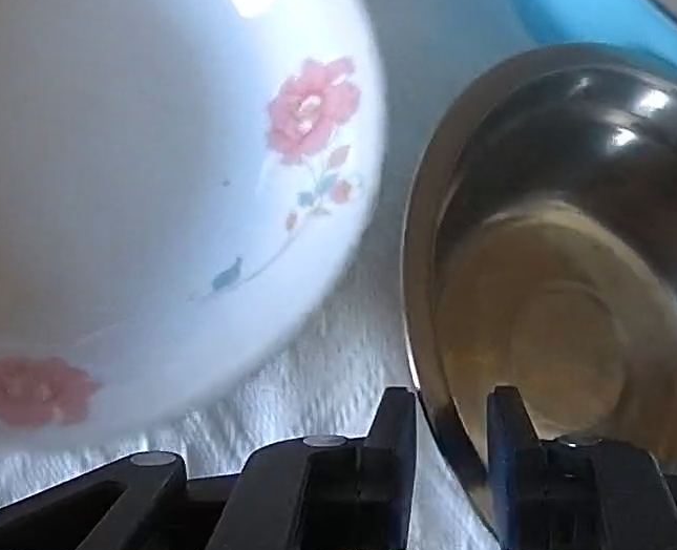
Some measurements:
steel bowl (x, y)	(613, 247)
